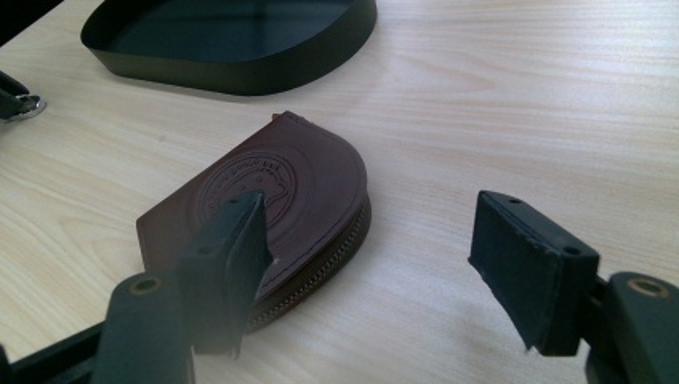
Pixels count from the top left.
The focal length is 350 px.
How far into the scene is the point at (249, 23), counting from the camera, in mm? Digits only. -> 308
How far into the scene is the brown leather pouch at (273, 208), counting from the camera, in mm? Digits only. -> 154
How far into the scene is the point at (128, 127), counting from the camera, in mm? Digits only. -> 269
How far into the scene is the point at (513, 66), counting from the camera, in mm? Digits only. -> 202
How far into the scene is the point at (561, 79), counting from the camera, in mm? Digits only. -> 188
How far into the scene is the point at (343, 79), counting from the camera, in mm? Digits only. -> 234
